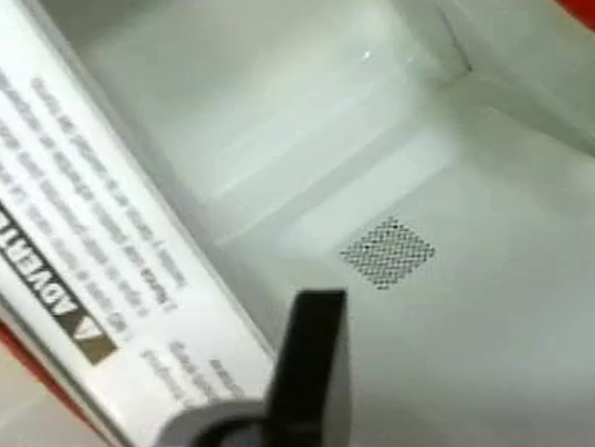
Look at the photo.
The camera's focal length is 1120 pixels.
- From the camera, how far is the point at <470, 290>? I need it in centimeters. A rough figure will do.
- 57 centimeters
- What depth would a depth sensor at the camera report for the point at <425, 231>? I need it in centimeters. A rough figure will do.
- 62 centimeters
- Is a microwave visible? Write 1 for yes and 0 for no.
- 1
